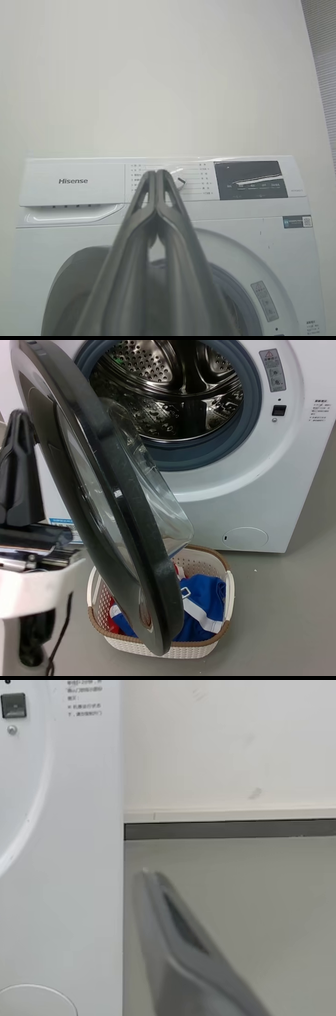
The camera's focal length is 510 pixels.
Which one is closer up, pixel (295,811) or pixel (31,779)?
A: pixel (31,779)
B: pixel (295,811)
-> A
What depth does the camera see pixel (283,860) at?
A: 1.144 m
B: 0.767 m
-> A
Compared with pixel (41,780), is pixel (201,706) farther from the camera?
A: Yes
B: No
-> A
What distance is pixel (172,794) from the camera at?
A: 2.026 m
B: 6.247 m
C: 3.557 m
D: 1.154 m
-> D
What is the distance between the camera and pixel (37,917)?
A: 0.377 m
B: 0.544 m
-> B
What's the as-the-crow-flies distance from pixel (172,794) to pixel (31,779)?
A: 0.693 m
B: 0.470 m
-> A
